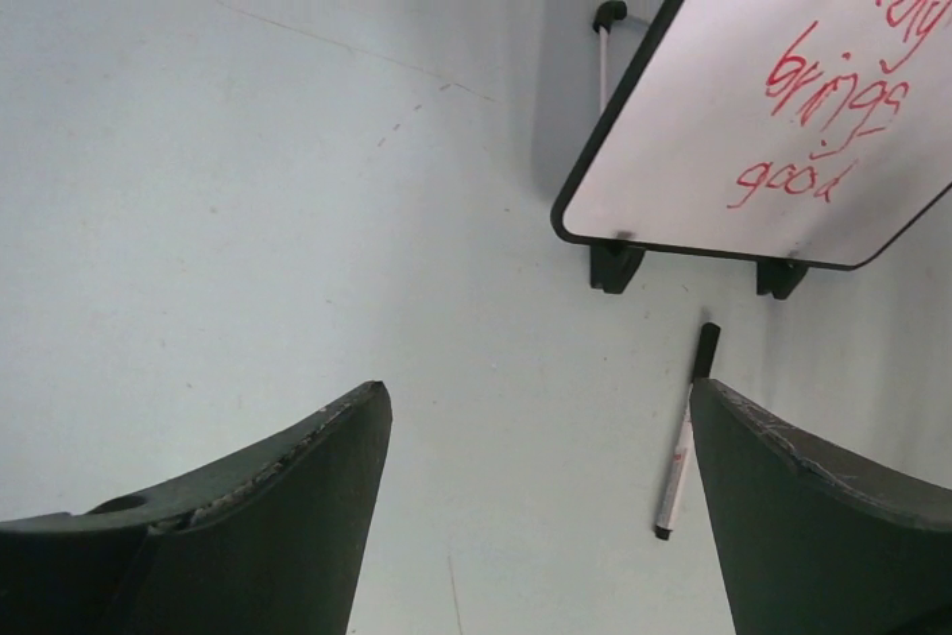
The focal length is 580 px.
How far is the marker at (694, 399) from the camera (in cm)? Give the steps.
Actual span: about 14.1 cm
Endpoints: (662, 538), (712, 324)
Span in pixels = sqrt((712 - 662)^2 + (538 - 324)^2) = 220 px
Depth = focal length * actual span / span in pixels = 580 * 14.1 / 220 = 37.2 cm
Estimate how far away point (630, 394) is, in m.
0.36
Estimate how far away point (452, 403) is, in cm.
29.3
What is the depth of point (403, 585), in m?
0.28
